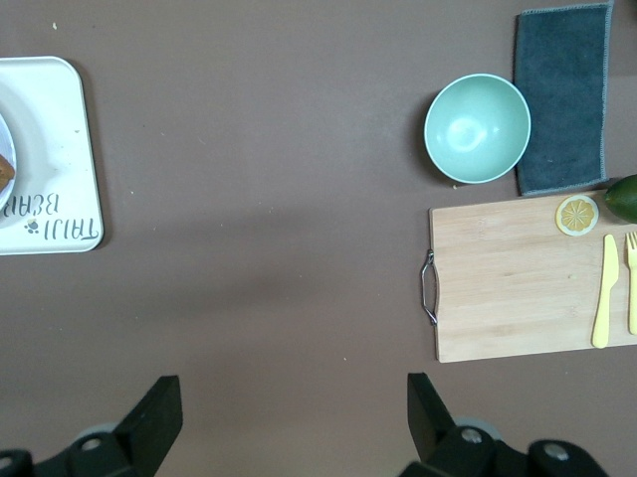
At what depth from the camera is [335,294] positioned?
57.2 centimetres

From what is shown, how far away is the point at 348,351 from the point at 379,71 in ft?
1.330

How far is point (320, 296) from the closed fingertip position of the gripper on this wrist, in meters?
0.410

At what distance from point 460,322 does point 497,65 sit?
0.362 meters

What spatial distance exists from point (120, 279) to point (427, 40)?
549 millimetres

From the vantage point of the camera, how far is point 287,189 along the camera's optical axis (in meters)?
0.543

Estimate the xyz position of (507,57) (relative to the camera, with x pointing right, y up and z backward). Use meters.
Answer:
(0.248, 0.244, -0.509)

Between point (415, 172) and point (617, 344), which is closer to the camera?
point (415, 172)

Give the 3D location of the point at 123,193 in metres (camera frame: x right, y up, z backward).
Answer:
(-0.281, 0.067, -0.546)

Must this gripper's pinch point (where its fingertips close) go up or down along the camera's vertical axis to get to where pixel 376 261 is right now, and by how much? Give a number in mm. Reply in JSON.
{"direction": "up", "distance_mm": 28}

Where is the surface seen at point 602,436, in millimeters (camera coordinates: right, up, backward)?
(449, -314, -609)

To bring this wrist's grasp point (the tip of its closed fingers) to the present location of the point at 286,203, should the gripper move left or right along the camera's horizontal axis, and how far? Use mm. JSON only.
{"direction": "left", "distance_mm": 38}

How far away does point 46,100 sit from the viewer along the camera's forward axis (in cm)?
52.2

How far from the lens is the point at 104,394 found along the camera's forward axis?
0.606 metres

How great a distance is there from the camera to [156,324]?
22.95 inches

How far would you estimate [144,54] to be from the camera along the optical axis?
511 millimetres

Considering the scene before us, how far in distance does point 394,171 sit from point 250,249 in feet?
0.768

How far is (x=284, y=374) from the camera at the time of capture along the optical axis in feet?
1.958

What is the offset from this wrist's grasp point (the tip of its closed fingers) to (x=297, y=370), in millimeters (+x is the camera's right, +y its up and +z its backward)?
(-26, -142, -431)

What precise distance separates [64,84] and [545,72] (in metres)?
0.649

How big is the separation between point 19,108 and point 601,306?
0.873 m

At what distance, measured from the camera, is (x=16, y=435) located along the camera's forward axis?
24.41 inches

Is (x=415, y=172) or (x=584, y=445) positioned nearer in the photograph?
(x=415, y=172)

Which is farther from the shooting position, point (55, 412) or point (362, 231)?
point (55, 412)

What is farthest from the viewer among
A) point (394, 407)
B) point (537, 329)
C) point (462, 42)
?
point (394, 407)

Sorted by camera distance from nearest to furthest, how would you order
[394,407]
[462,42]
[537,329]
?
[462,42], [537,329], [394,407]

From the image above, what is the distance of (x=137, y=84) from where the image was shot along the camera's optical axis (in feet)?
1.702
